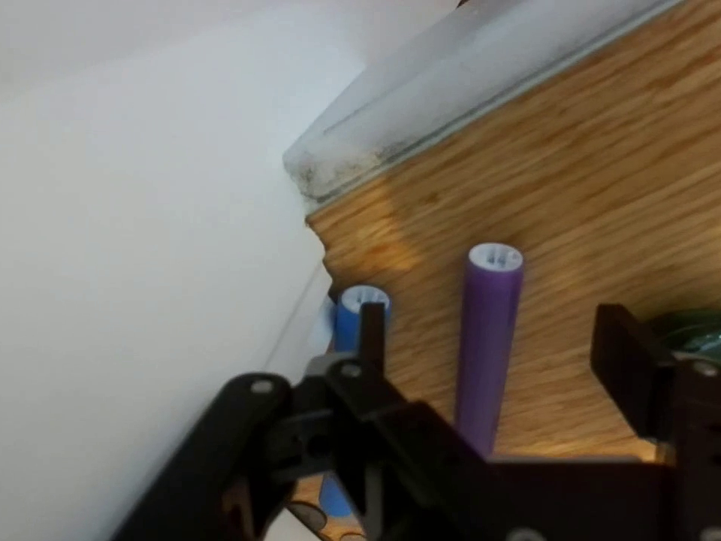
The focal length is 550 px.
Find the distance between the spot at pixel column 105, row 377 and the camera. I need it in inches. 4.2 in.
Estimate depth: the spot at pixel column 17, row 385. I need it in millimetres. It's about 95 mm away.
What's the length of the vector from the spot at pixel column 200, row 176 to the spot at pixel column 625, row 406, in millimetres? Just about 128 mm.
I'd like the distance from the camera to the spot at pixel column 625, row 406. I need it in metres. The camera is 0.142 m from the spot at pixel column 625, row 406.
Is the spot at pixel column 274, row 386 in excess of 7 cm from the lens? Yes
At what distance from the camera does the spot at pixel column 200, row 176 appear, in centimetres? Approximately 15.0 cm.
